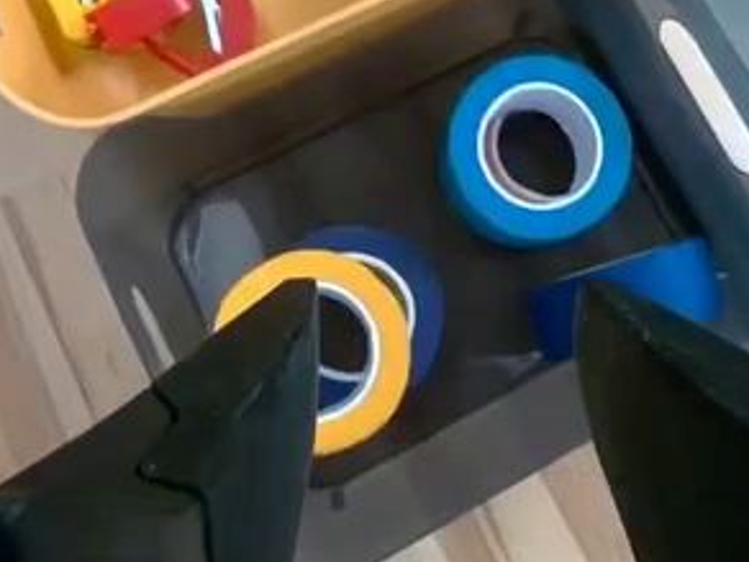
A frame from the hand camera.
Width of the blue tape roll at pixel (545, 85) please. I need it in centimeters. Leave out the unit.
6.4
please estimate depth for the yellow tape roll at pixel (350, 422)
I need it in centimeters. Leave out the unit.
24.8
